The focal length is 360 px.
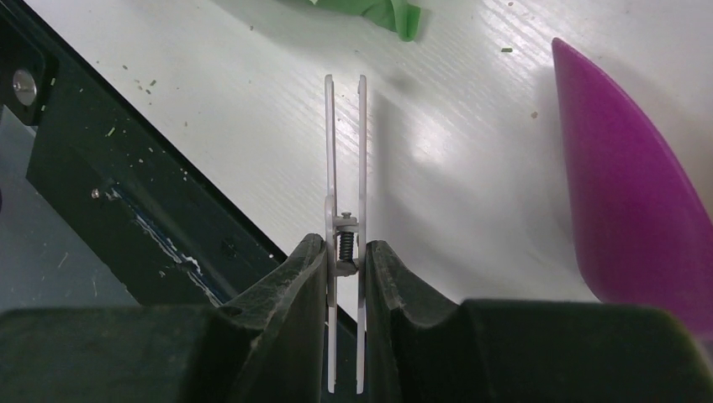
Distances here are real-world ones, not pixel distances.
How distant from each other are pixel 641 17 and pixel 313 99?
0.505 feet

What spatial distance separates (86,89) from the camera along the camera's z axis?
0.283 m

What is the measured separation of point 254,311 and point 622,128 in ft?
0.375

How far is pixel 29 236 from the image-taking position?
1.159 feet

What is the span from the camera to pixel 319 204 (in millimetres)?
220

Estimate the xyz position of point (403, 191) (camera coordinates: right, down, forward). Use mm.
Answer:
(27, -5, 197)

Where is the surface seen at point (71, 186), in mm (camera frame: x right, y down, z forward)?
(-243, -11, 309)

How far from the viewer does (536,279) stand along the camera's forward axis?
0.179m

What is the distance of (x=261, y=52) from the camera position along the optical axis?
215 mm

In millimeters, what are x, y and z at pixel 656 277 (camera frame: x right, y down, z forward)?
(97, 25, 115)

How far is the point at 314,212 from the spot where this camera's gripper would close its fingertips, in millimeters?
77

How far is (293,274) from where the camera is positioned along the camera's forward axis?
0.101 metres

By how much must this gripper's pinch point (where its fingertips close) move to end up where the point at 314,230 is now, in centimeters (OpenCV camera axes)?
(-2.2, 0.1, 7.6)

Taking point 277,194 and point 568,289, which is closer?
point 568,289

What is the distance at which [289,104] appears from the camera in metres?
0.215

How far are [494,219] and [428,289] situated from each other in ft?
0.345

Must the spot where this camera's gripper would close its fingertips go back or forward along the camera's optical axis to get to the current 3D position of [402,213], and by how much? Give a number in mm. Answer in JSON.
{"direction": "forward", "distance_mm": 51}

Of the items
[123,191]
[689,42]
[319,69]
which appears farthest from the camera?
[123,191]

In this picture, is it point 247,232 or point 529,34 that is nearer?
point 529,34

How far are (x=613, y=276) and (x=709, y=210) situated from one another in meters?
0.064

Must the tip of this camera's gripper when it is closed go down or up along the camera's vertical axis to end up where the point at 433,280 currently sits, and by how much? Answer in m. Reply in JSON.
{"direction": "down", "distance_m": 0.026}

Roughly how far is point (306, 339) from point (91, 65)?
1.001ft

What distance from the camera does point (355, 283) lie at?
221 mm

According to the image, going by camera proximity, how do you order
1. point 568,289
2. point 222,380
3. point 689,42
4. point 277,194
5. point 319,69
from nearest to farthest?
point 222,380, point 689,42, point 568,289, point 319,69, point 277,194

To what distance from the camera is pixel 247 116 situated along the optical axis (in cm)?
22.8

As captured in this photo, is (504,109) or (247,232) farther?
(247,232)

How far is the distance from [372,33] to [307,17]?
0.041 m
